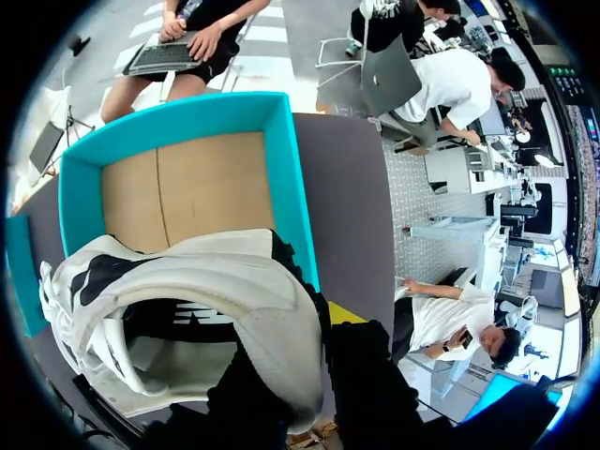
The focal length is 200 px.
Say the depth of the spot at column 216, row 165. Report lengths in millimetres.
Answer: 310 millimetres
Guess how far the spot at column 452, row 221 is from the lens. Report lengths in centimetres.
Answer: 164.2 centimetres
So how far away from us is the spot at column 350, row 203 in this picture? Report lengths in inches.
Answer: 17.8 inches
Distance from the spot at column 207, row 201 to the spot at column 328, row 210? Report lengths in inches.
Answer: 9.8 inches
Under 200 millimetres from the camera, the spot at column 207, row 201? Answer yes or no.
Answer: no
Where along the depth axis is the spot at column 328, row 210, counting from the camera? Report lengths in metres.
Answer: 0.427 metres
